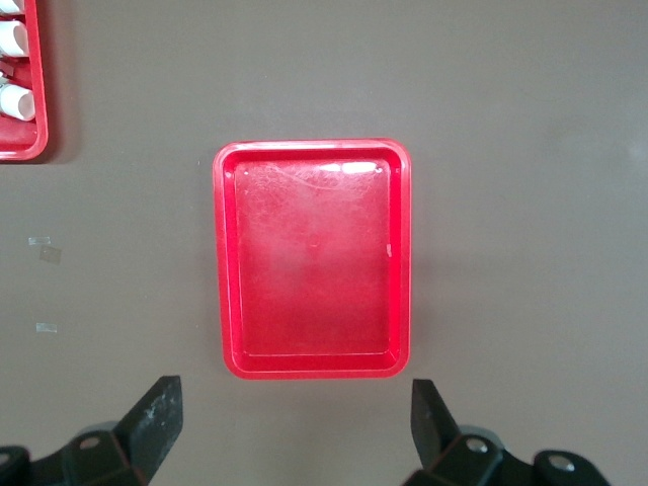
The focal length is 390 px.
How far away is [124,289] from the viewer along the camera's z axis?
579 mm

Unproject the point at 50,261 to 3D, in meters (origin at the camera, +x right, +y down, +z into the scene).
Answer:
(-0.409, 0.025, 0.574)

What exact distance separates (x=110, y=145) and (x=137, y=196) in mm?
80

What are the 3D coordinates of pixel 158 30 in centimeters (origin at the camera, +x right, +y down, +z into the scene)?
(-23.0, -29.3, 53.2)

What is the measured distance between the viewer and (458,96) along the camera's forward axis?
1.766ft

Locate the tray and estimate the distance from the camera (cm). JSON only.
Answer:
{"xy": [314, 258], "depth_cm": 56.7}

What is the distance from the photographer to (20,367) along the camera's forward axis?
596 mm

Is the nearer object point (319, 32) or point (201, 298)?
point (319, 32)

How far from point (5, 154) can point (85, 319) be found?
0.832ft

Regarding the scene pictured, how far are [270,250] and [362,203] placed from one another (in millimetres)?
149

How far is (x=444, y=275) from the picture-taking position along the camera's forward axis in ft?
1.870

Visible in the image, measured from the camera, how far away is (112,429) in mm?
116

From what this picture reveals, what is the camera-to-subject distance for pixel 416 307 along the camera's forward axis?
1.891 feet

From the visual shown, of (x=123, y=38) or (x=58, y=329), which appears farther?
(x=58, y=329)

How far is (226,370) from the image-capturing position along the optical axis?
59.3cm

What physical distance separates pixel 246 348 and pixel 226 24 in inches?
18.05

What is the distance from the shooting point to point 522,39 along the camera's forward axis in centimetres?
52.8
